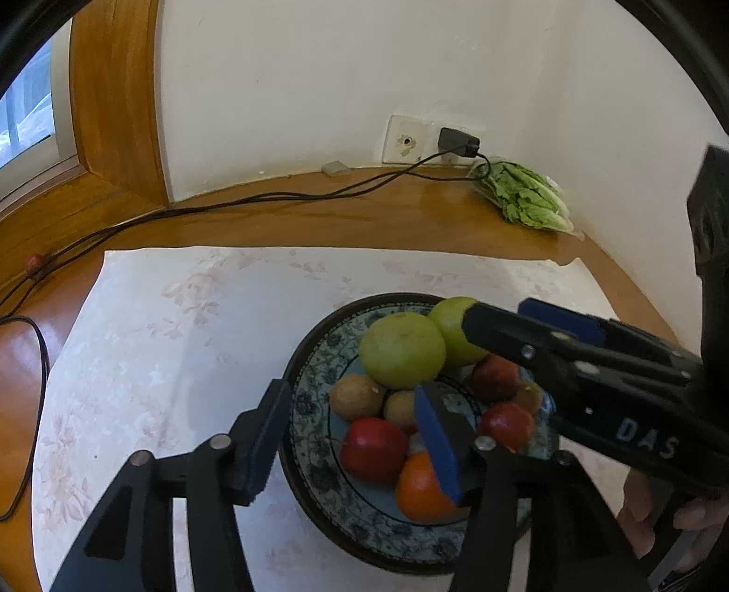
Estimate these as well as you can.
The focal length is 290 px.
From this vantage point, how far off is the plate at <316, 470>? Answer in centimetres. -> 11.4 centimetres, roughly.
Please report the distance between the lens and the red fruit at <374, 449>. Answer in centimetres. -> About 10.7 centimetres.
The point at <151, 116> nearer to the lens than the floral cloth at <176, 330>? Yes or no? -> No.
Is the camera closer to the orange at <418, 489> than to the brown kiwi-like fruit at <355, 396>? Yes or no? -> Yes.
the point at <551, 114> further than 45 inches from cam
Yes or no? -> No.
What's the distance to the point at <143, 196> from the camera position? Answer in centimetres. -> 24.2 centimetres, roughly.
